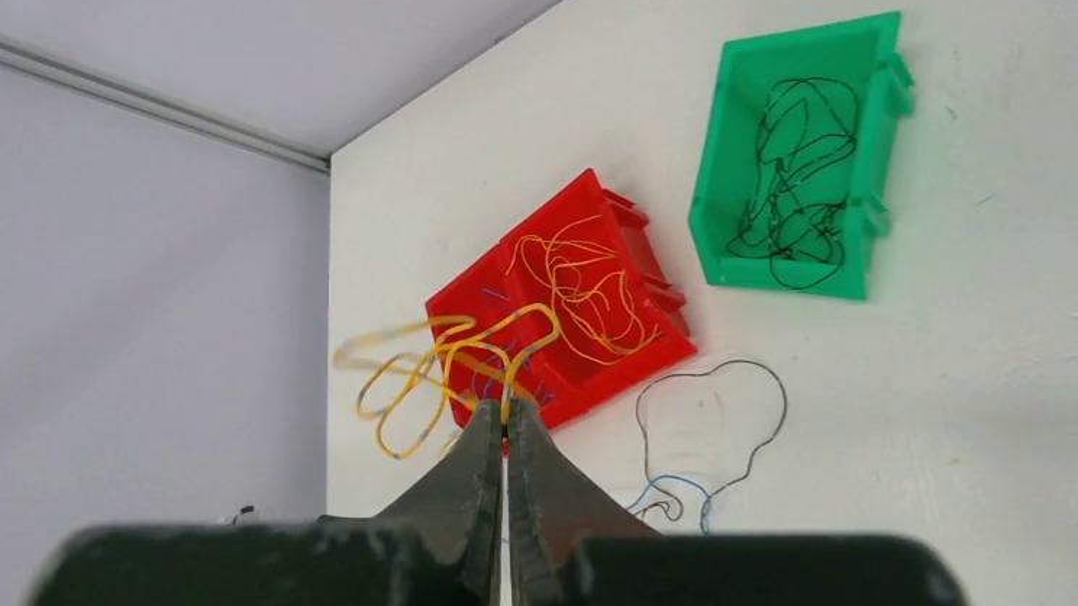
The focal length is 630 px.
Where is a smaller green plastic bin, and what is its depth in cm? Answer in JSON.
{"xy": [788, 216], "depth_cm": 49.4}
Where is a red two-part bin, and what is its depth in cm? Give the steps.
Position in the image: (575, 373)
Edge pixels: (510, 231), (633, 385)
Apparent size = √((633 - 510)² + (385 - 231)²) = 197 px
Physical size ≈ 18.5 cm
Depth = focal length · physical size / apparent size = 630 · 18.5 / 197 = 59.2 cm
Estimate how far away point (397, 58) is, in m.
0.809
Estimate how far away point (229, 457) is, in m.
0.881
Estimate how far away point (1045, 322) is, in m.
0.385
